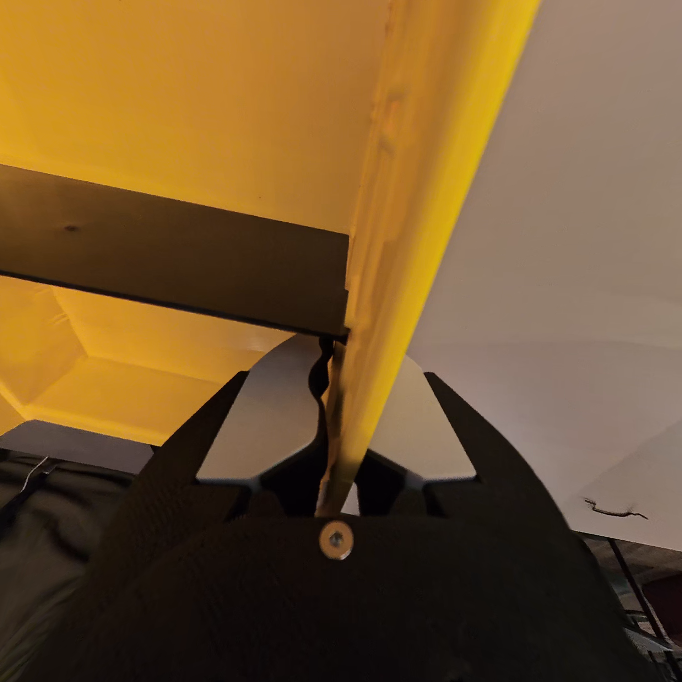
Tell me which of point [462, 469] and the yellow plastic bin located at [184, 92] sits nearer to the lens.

Point [462, 469].

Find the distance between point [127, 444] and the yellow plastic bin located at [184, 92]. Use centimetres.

34 cm.

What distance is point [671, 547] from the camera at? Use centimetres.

34 cm.

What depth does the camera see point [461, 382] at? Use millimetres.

184 mm.

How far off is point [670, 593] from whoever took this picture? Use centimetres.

197 cm.

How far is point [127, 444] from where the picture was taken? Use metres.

0.31 m.

